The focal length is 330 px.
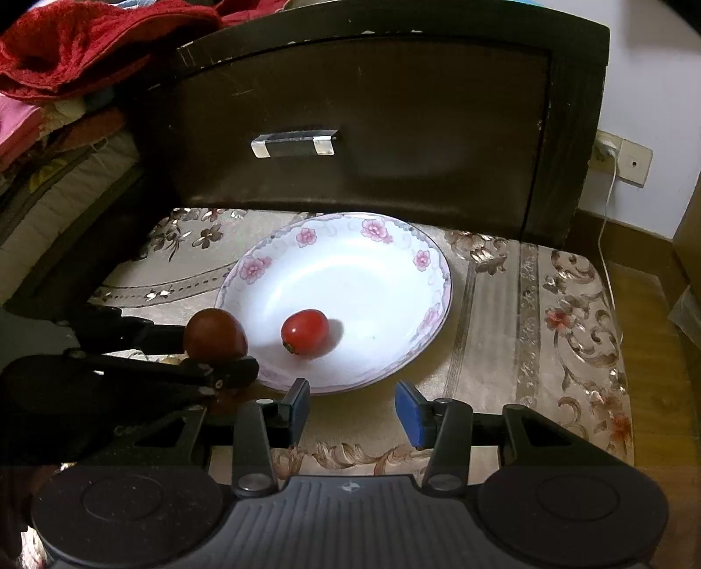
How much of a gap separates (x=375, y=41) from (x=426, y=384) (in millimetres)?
267

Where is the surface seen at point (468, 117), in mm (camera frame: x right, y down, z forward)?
(94, -157, 222)

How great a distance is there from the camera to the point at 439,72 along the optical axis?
0.658ft

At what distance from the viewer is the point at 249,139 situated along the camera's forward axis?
1.008ft

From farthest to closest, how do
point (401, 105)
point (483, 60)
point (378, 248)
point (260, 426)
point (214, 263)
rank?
1. point (214, 263)
2. point (378, 248)
3. point (401, 105)
4. point (483, 60)
5. point (260, 426)

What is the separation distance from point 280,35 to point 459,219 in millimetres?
246

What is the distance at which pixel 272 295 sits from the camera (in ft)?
0.910

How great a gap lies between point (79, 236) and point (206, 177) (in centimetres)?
20.2

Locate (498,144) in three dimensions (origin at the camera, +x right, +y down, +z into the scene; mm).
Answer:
(123, -138, 230)

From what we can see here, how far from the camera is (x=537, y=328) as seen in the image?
0.225 metres

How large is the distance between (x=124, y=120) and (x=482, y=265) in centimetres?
50.4

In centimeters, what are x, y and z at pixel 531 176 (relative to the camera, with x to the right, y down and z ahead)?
(15.7, -11.6, 23.9)

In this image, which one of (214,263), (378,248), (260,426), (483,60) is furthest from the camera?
(214,263)

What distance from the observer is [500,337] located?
8.89 inches

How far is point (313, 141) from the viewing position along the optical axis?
270 millimetres

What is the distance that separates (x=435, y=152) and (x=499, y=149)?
0.188ft

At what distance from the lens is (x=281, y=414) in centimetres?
9.8

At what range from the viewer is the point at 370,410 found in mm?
206

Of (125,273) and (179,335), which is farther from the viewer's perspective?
(125,273)

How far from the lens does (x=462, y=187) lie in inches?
10.79

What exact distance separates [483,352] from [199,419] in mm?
197

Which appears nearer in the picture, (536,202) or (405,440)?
(405,440)

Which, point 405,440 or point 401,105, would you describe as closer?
point 405,440
